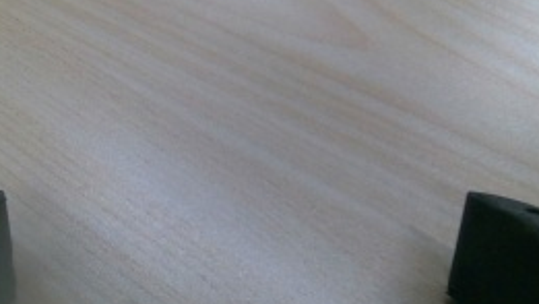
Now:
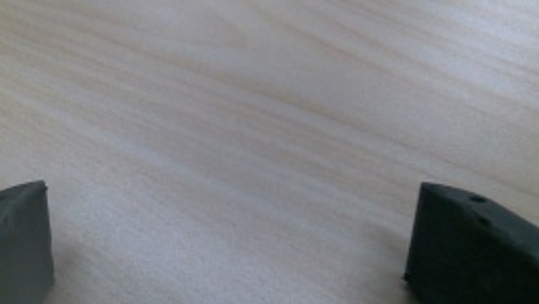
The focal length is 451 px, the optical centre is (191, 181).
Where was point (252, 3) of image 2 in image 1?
[374, 1]
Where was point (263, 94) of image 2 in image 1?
[386, 101]
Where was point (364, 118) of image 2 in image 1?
[497, 138]
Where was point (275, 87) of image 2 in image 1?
[399, 96]
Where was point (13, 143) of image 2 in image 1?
[124, 131]
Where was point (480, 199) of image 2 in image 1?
on the gripper
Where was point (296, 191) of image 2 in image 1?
[423, 211]
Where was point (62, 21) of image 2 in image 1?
[172, 5]
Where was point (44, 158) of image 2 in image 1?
[156, 149]
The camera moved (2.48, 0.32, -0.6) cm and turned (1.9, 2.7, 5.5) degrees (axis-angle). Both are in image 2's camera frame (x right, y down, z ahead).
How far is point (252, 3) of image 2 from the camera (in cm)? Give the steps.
Match in image 1: (374, 1)
Lens distortion: small
Corrected for the turn = (374, 1) rotated by (-1.9, -2.7, -5.5) degrees = (331, 6)
Disparity in x = 331 − 252 = 79 px
Pixels from centre = 331 − 191 = 140 px
Depth = (focal length × move right − pixels from centre × move ahead) ÷ disparity = (451 × 2.48 − 140 × (-0.6)) ÷ 79 = (1118.48 − (-84)) ÷ 79 = 1202.48 ÷ 79 = 15.2 cm
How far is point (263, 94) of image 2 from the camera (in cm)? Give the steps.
Match in image 1: (386, 101)
Lens distortion: small
Corrected for the turn = (386, 101) rotated by (-1.9, -2.7, -5.5) degrees = (353, 101)
Disparity in x = 353 − 263 = 90 px
Pixels from centre = 353 − 191 = 162 px
Depth = (focal length × move right − pixels from centre × move ahead) ÷ disparity = (451 × 2.48 − 162 × (-0.6)) ÷ 90 = (1118.48 − (-97.2)) ÷ 90 = 1215.68 ÷ 90 = 13.5 cm
